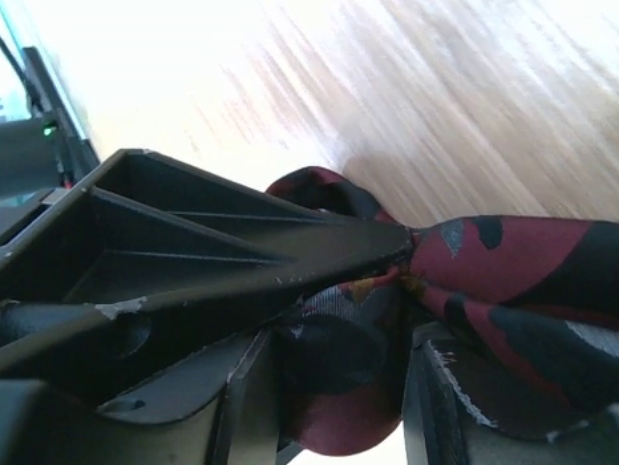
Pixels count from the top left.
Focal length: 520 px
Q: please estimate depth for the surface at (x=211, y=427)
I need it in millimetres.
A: 66 mm.
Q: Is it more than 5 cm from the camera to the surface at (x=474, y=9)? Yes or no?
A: Yes.
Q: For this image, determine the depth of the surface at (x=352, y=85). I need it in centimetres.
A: 14.9 cm.
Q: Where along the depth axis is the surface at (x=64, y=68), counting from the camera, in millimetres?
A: 437 mm.
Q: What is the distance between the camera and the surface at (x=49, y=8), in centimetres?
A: 41.5 cm.
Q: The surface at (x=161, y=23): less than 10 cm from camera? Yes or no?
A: No.
